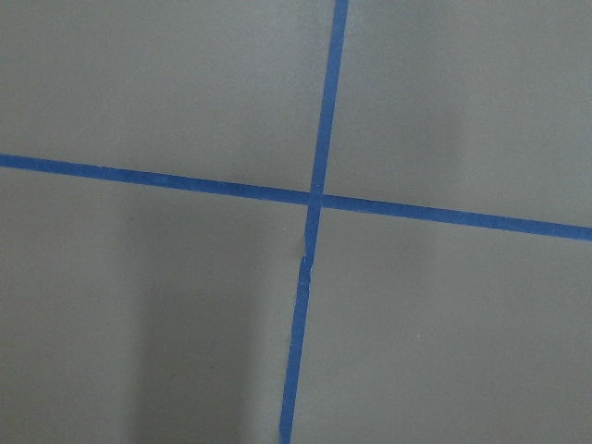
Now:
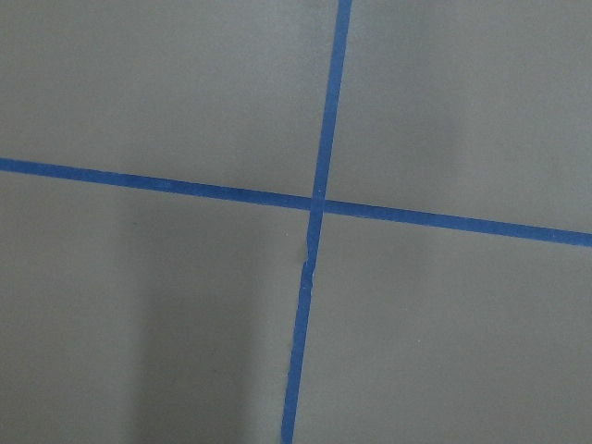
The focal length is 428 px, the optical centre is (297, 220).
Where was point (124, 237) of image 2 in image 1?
[120, 232]
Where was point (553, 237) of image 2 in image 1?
[554, 231]
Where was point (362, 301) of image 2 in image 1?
[360, 296]
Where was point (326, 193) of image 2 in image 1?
[324, 188]
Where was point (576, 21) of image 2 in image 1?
[577, 13]
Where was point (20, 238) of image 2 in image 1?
[16, 234]
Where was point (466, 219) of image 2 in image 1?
[466, 214]
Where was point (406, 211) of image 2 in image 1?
[405, 205]
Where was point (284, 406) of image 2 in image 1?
[282, 402]
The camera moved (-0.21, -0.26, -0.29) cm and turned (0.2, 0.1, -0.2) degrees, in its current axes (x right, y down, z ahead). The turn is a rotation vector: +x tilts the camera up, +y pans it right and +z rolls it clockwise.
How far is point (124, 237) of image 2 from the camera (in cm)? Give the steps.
Match in image 1: (120, 232)
Lens distortion: small
Corrected for the turn = (120, 232) rotated by (-0.2, -0.1, 0.2) degrees = (119, 233)
Parallax in x = 119 - 124 = -5 px, too small to triangulate
Depth by eye ~ 33.7 cm
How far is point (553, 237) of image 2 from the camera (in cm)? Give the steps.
Match in image 1: (554, 231)
Lens distortion: small
Corrected for the turn = (554, 231) rotated by (-0.2, -0.1, 0.2) degrees = (553, 233)
Parallax in y = 233 - 237 = -4 px, too small to triangulate
Depth by eye ~ 33.3 cm
